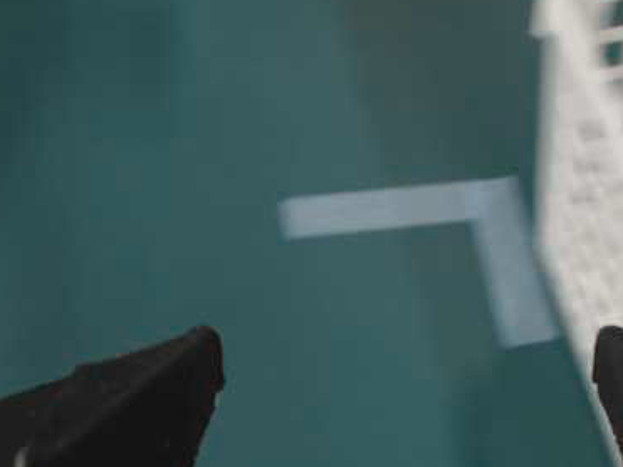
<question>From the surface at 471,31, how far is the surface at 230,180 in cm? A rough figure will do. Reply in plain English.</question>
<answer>The actual distance between the surface at 471,31 and the surface at 230,180 is close to 12 cm.</answer>
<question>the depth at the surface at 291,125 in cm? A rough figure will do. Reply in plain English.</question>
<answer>Along the camera's viewing axis, the surface at 291,125 is 43 cm out.</answer>
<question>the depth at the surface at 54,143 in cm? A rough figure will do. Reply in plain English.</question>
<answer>Measured from the camera, the surface at 54,143 is 43 cm away.</answer>
